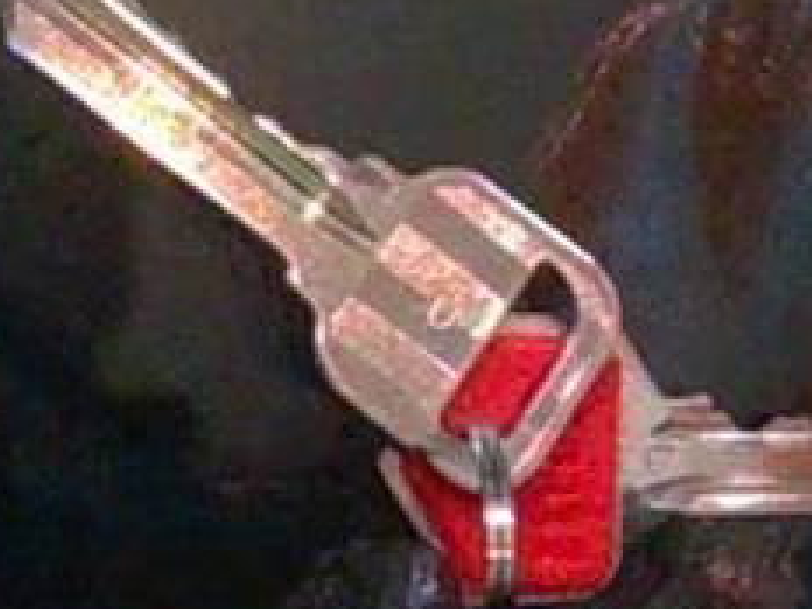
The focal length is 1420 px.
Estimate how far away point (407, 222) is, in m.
0.109
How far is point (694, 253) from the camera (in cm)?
12.1
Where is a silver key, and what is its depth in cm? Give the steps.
Pixel: (411, 264)
Edges: (11, 1), (577, 408)
Size in the image = sqrt((577 - 11)^2 + (408 - 1)^2) = 697 px
Physical size: about 5.0 cm
Depth = focal length * physical size / size in the image = 1420 * 5.0 / 697 = 10.2 cm
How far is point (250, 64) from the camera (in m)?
0.106
